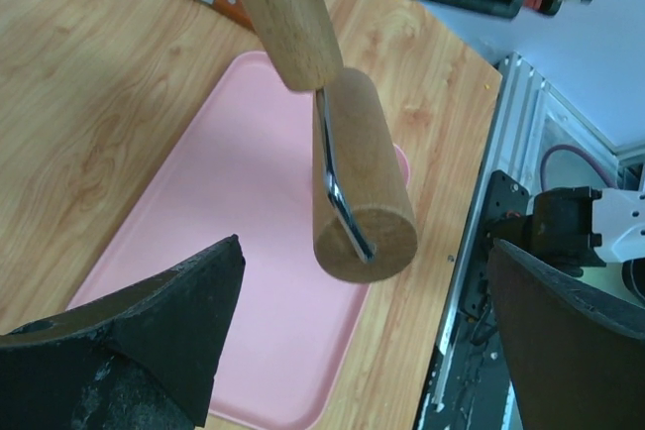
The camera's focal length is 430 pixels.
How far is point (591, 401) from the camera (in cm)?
8.1
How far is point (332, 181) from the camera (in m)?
0.12
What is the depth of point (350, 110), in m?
0.14
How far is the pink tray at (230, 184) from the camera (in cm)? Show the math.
Real span ≈ 22.6 cm
Edges: (154, 176), (358, 315)
Span in pixels = √((358 − 154)² + (315 − 176)²) = 247 px
Depth = focal length × real span / span in pixels = 430 × 22.6 / 247 = 39.3 cm
